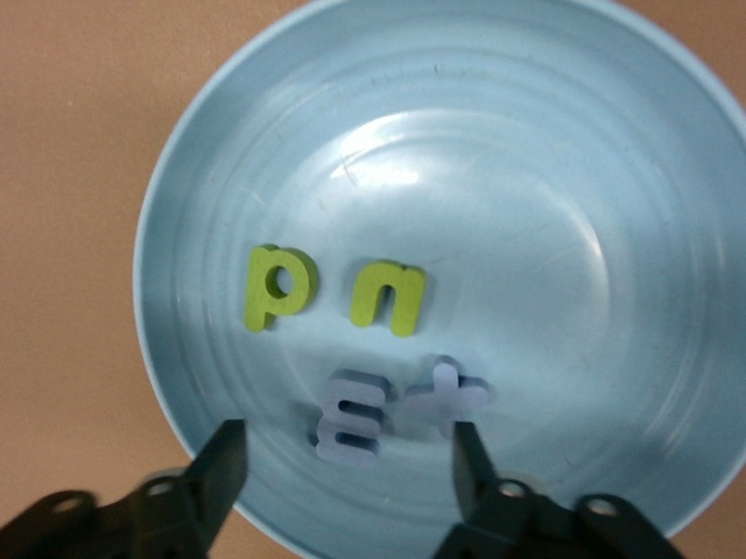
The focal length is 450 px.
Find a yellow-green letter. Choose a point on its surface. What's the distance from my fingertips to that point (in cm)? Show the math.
Where the fingertips would meet: at (348, 455), depth ≈ 16.4 cm
Yellow-green letter: at (268, 302), depth ≈ 16.2 cm
Ahead = object depth - fingertip depth = 16.2 - 16.4 = -0.2 cm
Right of the fingertips ≈ -2.8 cm
Down from the fingertips ≈ -5.6 cm
Straight-line distance = sqrt(ahead^2 + right^2 + down^2) = sqrt((-0.2)^2 + (-2.8)^2 + (-5.6)^2) = 6.3 cm
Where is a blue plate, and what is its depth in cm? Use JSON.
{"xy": [540, 154], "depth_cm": 14.2}
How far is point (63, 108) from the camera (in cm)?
17.0
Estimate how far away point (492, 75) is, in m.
0.137
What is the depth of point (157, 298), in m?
0.157
